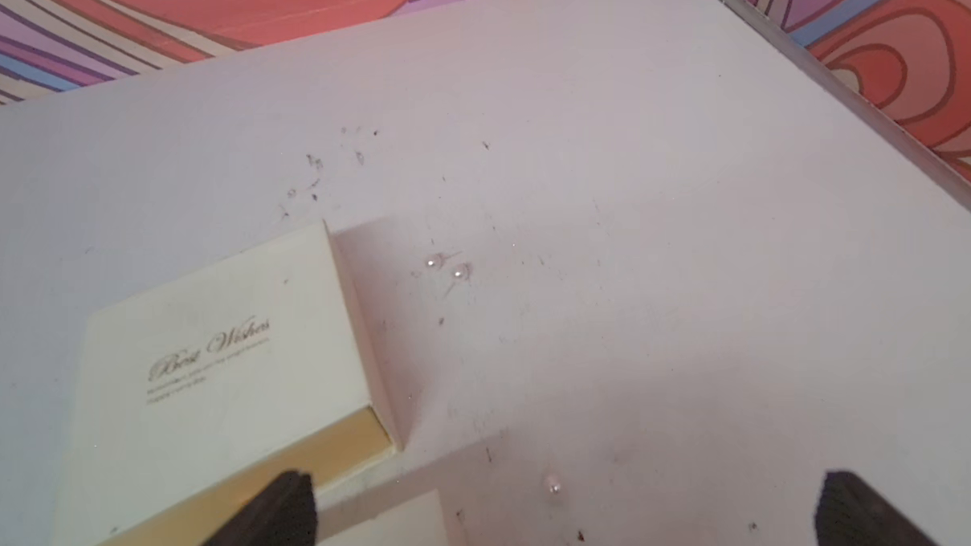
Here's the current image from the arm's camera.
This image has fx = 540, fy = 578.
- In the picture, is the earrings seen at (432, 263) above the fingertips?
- yes
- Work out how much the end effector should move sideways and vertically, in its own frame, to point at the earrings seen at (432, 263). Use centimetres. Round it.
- left 6cm / down 5cm
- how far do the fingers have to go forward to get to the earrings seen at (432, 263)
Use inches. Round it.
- 6in
